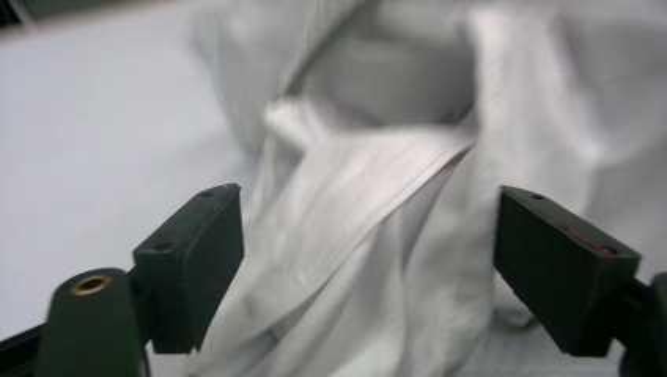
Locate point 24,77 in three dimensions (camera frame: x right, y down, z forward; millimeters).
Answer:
(-256, -92, 280)

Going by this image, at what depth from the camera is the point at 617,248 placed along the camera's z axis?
6.6 cm

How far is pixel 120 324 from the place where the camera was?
5.0 cm

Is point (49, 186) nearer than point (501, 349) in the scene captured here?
No

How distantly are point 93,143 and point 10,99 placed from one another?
10.3 centimetres

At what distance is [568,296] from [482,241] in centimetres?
2.6

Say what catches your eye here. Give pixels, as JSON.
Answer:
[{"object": "cloth", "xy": [370, 181]}]

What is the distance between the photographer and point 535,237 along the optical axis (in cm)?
7.9

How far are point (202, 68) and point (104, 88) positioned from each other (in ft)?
0.250

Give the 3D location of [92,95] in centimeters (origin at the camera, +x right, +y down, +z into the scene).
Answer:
(-18.7, -7.3, 26.3)

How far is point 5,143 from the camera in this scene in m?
0.222

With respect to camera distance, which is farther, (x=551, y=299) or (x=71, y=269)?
(x=71, y=269)

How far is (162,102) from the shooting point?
0.253 meters

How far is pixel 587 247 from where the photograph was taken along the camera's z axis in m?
0.067

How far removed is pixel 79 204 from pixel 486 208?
0.668 ft

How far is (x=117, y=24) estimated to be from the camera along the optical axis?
1.188 ft

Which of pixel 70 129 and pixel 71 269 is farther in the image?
pixel 70 129

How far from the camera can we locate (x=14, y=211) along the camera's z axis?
18.3cm
